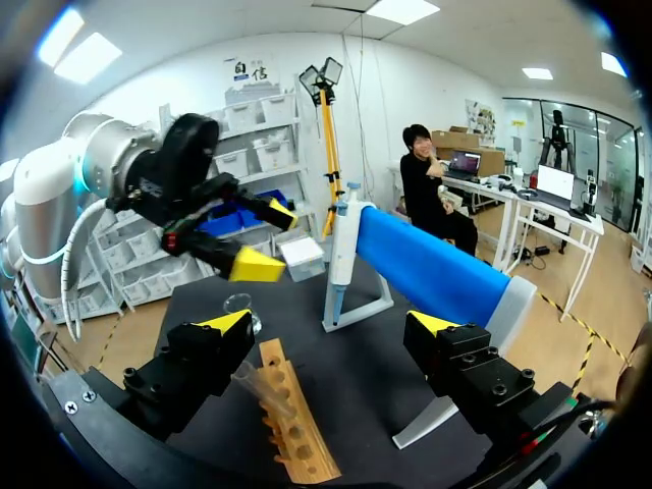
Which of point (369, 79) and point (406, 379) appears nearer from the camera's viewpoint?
point (406, 379)

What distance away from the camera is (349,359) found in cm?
35.4

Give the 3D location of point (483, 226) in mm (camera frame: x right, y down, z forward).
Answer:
(2017, -146, 2318)

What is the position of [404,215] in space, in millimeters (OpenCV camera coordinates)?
(864, -259, 2389)

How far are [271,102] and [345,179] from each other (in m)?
1.299

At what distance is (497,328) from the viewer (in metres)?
0.102

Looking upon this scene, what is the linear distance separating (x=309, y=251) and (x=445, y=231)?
4.310 feet

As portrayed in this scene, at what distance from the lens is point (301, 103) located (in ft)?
5.337

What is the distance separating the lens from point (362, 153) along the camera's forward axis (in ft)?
8.073

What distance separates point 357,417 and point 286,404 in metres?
0.137

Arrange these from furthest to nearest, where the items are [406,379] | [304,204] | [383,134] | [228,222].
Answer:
[383,134] > [304,204] > [228,222] > [406,379]

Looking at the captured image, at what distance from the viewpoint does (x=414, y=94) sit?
7.997ft

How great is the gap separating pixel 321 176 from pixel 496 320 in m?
2.403

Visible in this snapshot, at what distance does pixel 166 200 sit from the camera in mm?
151

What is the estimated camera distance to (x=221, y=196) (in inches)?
8.91

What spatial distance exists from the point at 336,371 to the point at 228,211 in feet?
6.576

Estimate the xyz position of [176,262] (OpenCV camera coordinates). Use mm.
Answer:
(-1562, 250, 1771)

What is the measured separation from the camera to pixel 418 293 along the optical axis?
18.7cm

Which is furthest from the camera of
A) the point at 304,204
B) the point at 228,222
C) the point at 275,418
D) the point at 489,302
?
the point at 304,204

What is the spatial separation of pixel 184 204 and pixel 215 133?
73 millimetres

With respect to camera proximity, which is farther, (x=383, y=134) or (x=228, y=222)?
(x=383, y=134)

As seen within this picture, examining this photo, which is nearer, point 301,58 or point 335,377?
point 335,377

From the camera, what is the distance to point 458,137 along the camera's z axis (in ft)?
8.546
